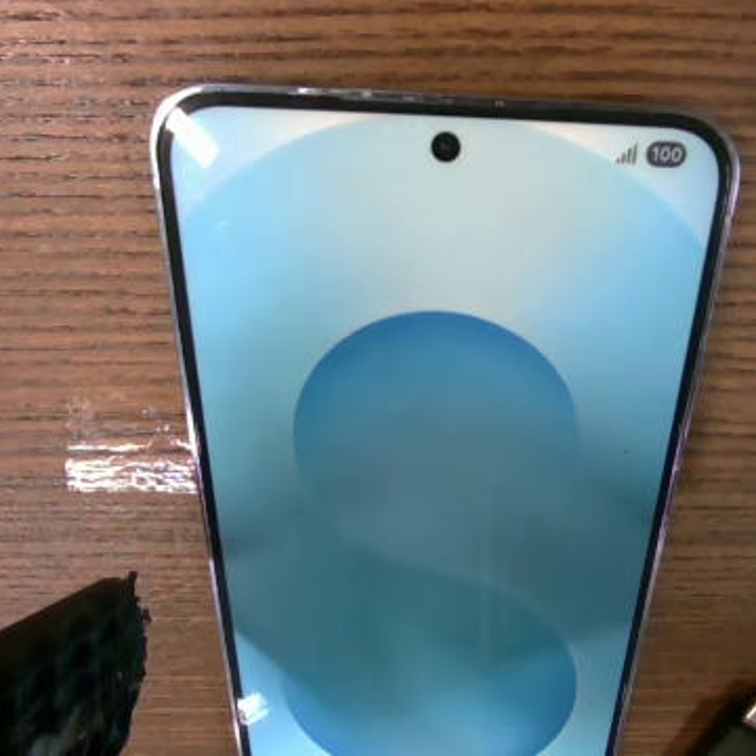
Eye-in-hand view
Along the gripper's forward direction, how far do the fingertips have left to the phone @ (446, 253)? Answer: 16 millimeters
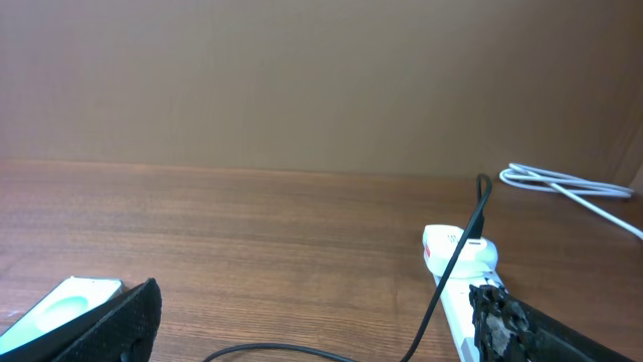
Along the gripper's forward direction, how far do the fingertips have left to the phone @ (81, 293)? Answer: 183 millimeters
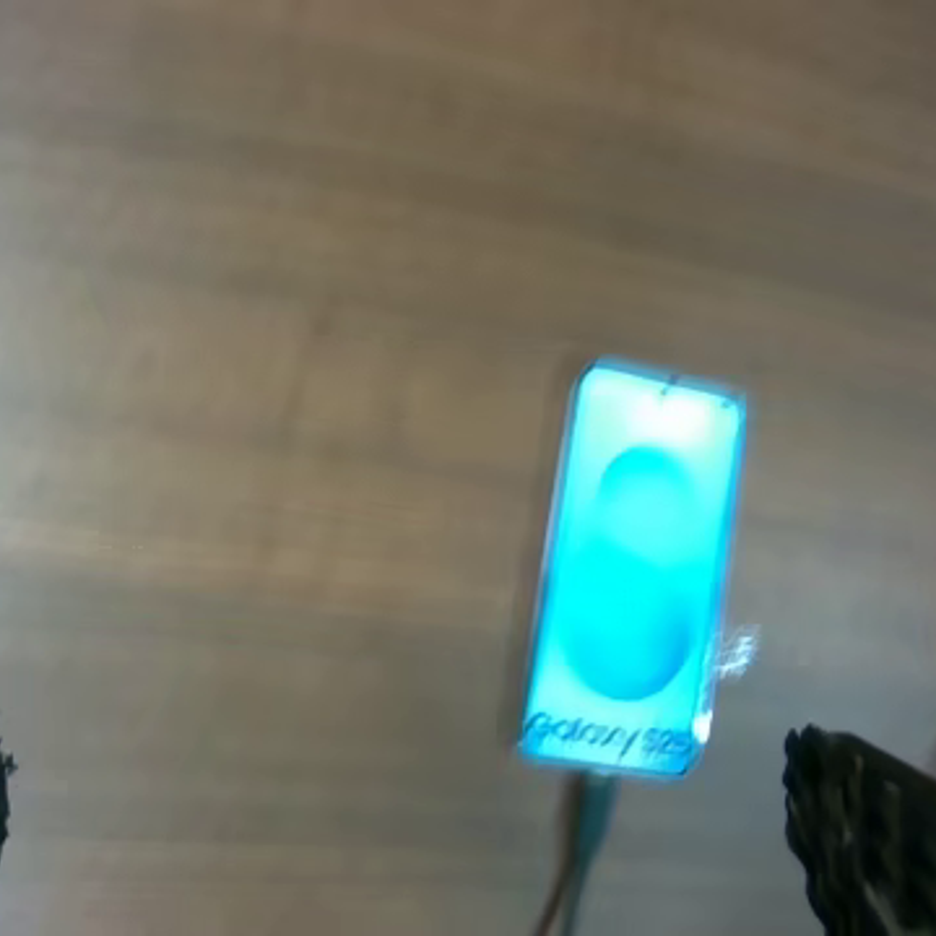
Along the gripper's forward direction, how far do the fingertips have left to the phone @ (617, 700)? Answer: 169 millimeters
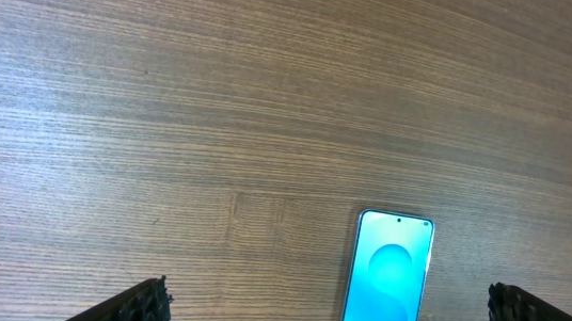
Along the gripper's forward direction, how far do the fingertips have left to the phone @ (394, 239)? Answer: 171 millimeters
